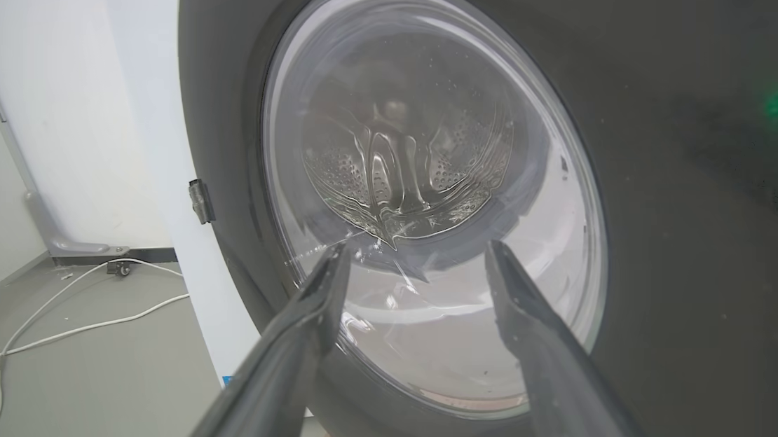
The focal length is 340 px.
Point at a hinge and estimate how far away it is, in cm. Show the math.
Position in the image: (200, 200)
Opposite edges: (194, 179), (206, 222)
Apparent size = √((206 - 194)² + (222 - 179)²) = 45 px
Real size ≈ 4.7 cm
Distance = focal length · real size / apparent size = 340 · 4.7 / 45 = 35.5 cm
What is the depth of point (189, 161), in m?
0.36
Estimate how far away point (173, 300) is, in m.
0.91
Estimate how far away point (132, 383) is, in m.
0.68
